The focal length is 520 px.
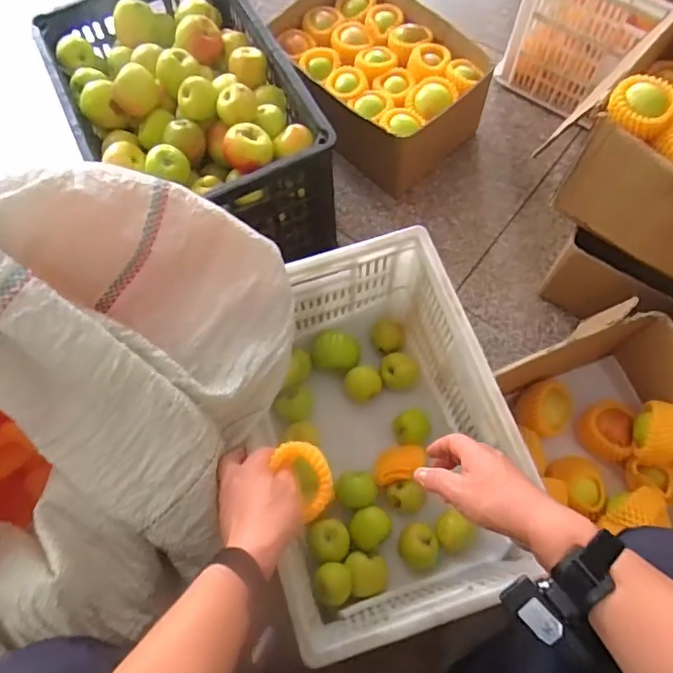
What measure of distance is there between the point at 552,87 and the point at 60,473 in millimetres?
1143

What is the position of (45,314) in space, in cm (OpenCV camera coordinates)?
(-26.0, -1.9, 45.7)

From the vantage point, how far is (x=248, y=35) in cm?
86.6

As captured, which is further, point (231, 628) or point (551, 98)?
point (551, 98)

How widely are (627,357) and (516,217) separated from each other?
0.356 meters

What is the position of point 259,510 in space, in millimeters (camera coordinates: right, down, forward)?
(-70, 159, 461)

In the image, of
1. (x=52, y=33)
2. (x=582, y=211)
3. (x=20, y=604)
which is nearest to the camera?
(x=20, y=604)

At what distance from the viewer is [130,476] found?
505 millimetres

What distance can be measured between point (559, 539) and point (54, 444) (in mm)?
459

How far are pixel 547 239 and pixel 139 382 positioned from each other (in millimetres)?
818

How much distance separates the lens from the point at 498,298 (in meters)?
0.968

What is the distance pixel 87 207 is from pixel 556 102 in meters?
1.003

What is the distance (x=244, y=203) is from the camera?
0.776 metres

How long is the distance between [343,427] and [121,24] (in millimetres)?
751

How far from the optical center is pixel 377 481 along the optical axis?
0.766 metres

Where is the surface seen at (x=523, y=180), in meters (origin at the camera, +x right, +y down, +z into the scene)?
(0.374, -0.311, 1.062)

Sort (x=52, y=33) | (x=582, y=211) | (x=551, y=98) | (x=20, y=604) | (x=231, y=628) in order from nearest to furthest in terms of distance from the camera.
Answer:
(x=231, y=628) → (x=20, y=604) → (x=582, y=211) → (x=52, y=33) → (x=551, y=98)

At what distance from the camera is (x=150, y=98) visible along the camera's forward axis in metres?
0.779

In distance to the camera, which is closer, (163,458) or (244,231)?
(163,458)

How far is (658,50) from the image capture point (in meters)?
0.763

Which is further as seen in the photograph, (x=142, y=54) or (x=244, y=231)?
(x=142, y=54)

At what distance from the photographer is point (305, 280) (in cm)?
70.4

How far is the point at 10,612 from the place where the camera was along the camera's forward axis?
18.35 inches
